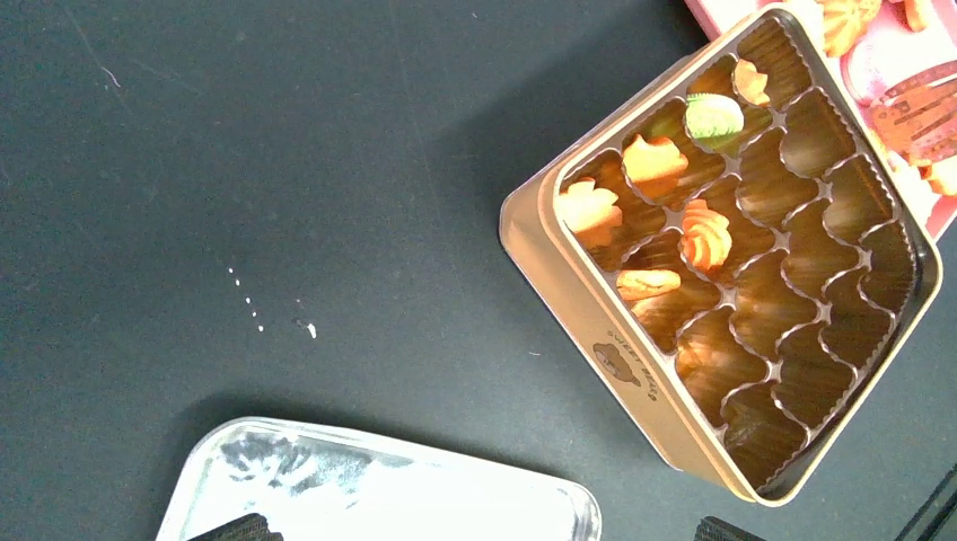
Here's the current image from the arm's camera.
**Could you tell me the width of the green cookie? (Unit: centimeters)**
~1.9 cm

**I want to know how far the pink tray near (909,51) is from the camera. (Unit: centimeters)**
~35.2 cm

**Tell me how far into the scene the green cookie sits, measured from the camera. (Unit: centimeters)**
~23.1 cm

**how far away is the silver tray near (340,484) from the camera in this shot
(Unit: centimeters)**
~20.3 cm

